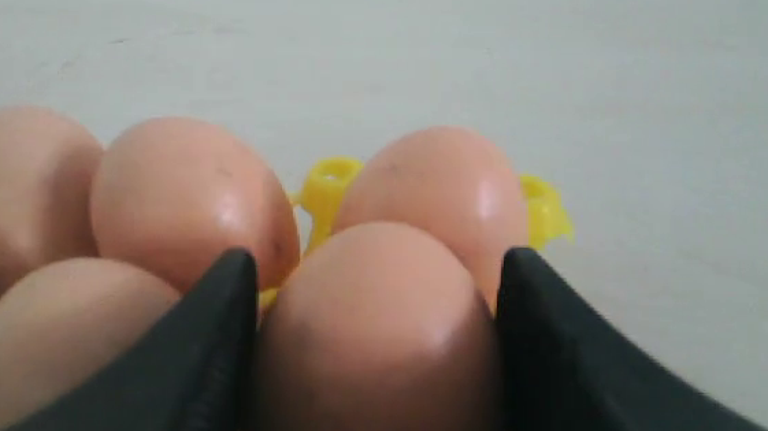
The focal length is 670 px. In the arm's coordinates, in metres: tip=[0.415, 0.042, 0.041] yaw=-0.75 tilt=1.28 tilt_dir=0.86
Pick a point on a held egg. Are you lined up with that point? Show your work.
Held egg: pixel (375, 367)
Spot straight below the gripper: (381, 299)
Offset right in the picture ≈ 0.001 m
Offset up in the picture ≈ -0.023 m
Picture right, in the arm's axes = (cos(yaw), sin(yaw)) = (cos(-0.75), sin(-0.75)) = (0.732, -0.682)
Picture up, in the arm's axes = (-sin(yaw), cos(yaw)) = (0.682, 0.732)
Move = offset right × picture right + offset up × picture up = 0.001 × (0.732, -0.682) + (-0.023) × (0.682, 0.732) = (-0.015, -0.018) m
New position = tip + move = (0.415, 0.042) + (-0.015, -0.018) = (0.400, 0.024) m
Distance to move = √((-0.015)² + (-0.018)²) = 0.023 m
Lined up (within 0.02 m)? 0.023 ≥ 0.02, so no
